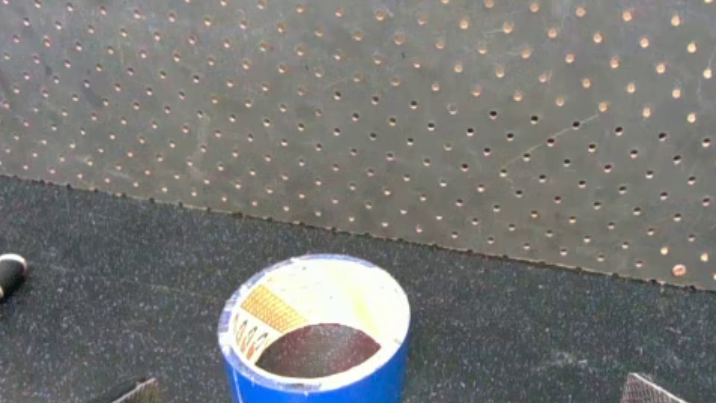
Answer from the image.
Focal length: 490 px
The tape roll seen at (316, 352) appears at a camera distance of 10.7 inches.
From the look of it, the surface at (387, 71) is 12.4 inches from the camera.
The vector from the tape roll seen at (316, 352) to the surface at (504, 154) has a length of 6.7 inches.
The front-to-back separation from the surface at (433, 309) back to the surface at (127, 247) is 2.2 inches.
